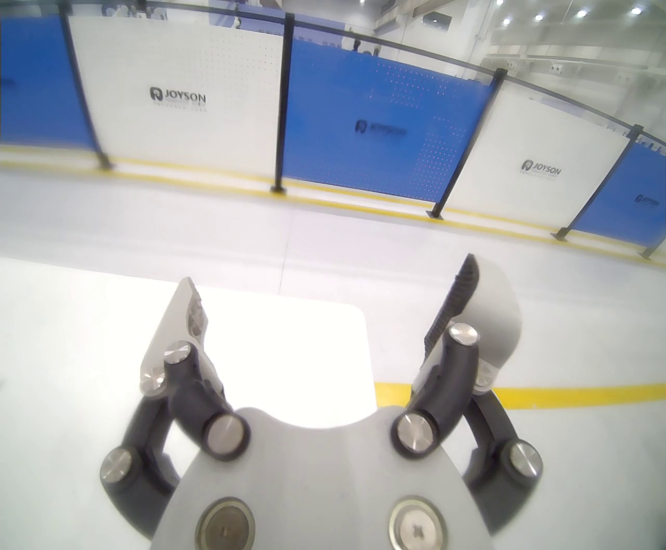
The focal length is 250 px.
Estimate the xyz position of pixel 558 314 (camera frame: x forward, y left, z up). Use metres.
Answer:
(1.539, -1.470, -0.318)

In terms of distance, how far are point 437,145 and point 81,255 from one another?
98.71 inches

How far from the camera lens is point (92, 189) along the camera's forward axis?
176.8cm

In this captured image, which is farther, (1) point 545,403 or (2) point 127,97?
(2) point 127,97

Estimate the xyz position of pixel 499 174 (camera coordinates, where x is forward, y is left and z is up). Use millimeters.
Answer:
(2144, -1490, 796)

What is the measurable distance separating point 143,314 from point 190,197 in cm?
172.7

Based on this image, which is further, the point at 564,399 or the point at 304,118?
the point at 304,118

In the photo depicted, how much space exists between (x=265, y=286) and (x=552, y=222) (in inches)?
116.38

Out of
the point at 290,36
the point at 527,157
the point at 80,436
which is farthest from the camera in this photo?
the point at 527,157

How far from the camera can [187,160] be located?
6.710 feet

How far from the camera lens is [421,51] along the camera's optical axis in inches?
63.17

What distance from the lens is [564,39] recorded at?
2.192 meters

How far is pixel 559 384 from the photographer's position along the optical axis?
115.2 centimetres

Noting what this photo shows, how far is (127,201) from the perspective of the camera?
171.9 cm

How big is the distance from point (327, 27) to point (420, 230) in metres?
1.523

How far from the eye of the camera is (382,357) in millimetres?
1141

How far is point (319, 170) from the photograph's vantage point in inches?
81.92

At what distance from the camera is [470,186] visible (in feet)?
7.291

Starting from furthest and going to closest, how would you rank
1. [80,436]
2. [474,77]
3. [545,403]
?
[474,77]
[545,403]
[80,436]

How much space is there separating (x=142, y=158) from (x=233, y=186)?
2.711 feet

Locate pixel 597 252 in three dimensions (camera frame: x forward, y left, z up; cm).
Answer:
(232.6, -266.4, 12.4)

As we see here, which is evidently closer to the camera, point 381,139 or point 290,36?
point 290,36

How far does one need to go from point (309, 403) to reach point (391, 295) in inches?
45.56
